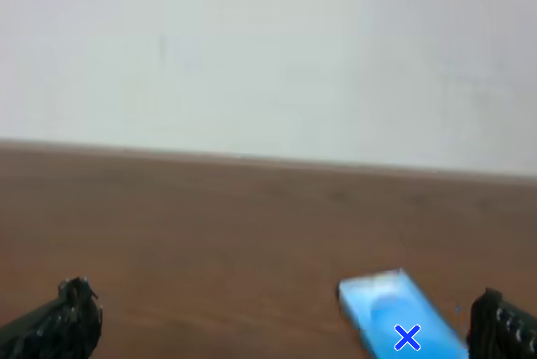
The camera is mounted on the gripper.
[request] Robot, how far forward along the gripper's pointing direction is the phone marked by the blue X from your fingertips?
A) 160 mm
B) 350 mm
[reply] A
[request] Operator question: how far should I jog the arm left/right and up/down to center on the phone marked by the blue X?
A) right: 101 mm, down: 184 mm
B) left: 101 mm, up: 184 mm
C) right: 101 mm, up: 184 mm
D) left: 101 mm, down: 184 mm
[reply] A
